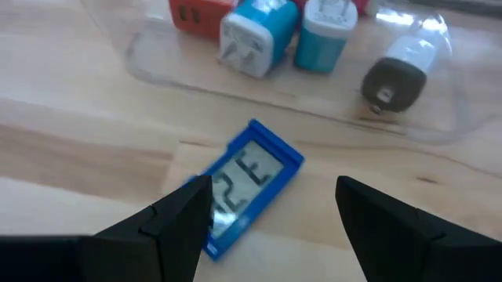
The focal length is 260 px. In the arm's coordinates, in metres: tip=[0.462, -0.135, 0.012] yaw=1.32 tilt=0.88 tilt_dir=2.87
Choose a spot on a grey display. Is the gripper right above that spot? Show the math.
Grey display: at (250, 182)
Going straight down, the gripper lands at: (273, 194)
Offset right in the picture ≈ -0.011 m
Offset up in the picture ≈ 0.006 m
Picture right, in the arm's axes = (cos(yaw), sin(yaw)) = (cos(1.32), sin(1.32)) = (0.248, 0.969)
Picture up, in the arm's axes = (-sin(yaw), cos(yaw)) = (-0.969, 0.248)
Move = offset right · picture right + offset up · picture up = -0.011 · (0.248, 0.969) + 0.006 · (-0.969, 0.248) = (-0.009, -0.009) m
Target = tip + move = (0.462, -0.135) + (-0.009, -0.009) = (0.453, -0.144) m
Distance to move = √((-0.009)² + (-0.009)²) = 0.013 m
Lined up (within 0.02 m)? 0.013 < 0.02, so yes
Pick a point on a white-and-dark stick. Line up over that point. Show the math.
White-and-dark stick: at (396, 70)
Going straight down, the gripper lands at: (273, 194)
Offset right in the picture ≈ 0.067 m
Offset up in the picture ≈ 0.062 m
Picture right, in the arm's axes = (cos(yaw), sin(yaw)) = (cos(1.32), sin(1.32)) = (0.248, 0.969)
Picture up, in the arm's axes = (-sin(yaw), cos(yaw)) = (-0.969, 0.248)
Move = offset right · picture right + offset up · picture up = 0.067 · (0.248, 0.969) + 0.062 · (-0.969, 0.248) = (-0.043, 0.080) m
Target = tip + move = (0.462, -0.135) + (-0.043, 0.080) = (0.419, -0.055) m
Distance to move = √((-0.043)² + 0.080²) = 0.091 m
Lined up to begin with (within 0.02 m)? 0.091 ≥ 0.02, so no
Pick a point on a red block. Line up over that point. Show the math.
Red block: at (202, 14)
Going straight down, the gripper lands at: (273, 194)
Offset right in the picture ≈ -0.042 m
Offset up in the picture ≈ 0.115 m
Picture right, in the arm's axes = (cos(yaw), sin(yaw)) = (cos(1.32), sin(1.32)) = (0.248, 0.969)
Picture up, in the arm's axes = (-sin(yaw), cos(yaw)) = (-0.969, 0.248)
Move = offset right · picture right + offset up · picture up = -0.042 · (0.248, 0.969) + 0.115 · (-0.969, 0.248) = (-0.122, -0.012) m
Target = tip + move = (0.462, -0.135) + (-0.122, -0.012) = (0.340, -0.147) m
Distance to move = √((-0.122)² + (-0.012)²) = 0.123 m
Lined up to begin with (within 0.02 m)? 0.123 ≥ 0.02, so no
